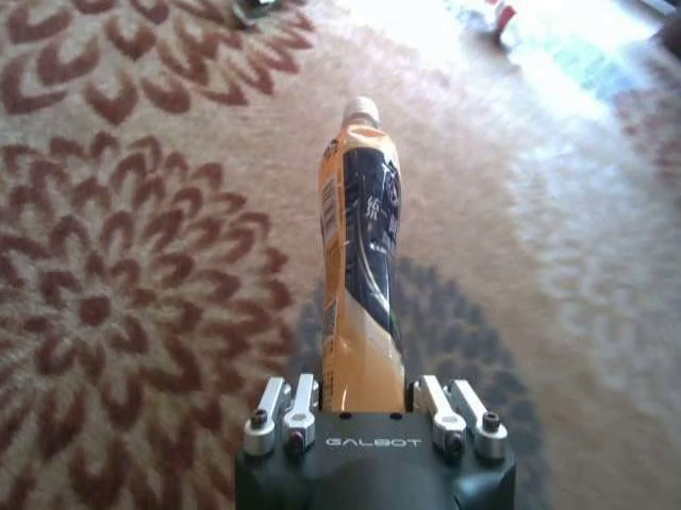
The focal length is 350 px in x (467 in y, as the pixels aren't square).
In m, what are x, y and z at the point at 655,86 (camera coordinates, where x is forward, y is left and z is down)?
(0.969, -0.877, -0.362)

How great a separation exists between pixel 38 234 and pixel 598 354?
0.54 m

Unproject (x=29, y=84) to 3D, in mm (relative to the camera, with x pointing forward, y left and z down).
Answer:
(329, 300, -124)

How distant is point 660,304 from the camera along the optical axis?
0.47 meters

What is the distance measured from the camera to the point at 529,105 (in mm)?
656

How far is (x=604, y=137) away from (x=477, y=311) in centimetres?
55.2

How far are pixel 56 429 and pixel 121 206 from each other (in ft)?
0.47

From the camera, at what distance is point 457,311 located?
0.35 meters

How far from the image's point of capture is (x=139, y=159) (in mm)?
325

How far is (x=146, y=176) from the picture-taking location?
318 millimetres

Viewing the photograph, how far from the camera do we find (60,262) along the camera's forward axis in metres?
0.26

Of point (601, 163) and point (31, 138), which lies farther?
point (601, 163)

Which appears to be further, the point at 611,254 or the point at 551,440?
the point at 611,254

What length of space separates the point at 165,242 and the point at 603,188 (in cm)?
66.3

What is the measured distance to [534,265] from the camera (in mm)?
427

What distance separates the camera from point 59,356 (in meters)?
0.23

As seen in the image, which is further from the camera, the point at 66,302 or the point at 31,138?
the point at 31,138

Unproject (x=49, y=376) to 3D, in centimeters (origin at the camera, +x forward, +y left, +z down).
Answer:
(22.2, 19.0, 5.8)

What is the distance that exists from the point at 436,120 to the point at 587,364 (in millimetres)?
314

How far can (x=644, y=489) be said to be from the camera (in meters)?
0.32

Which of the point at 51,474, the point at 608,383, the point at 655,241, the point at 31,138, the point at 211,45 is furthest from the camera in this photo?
the point at 655,241

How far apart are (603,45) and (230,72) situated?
113.8 cm

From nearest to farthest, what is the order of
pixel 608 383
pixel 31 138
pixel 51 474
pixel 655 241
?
pixel 51 474, pixel 31 138, pixel 608 383, pixel 655 241
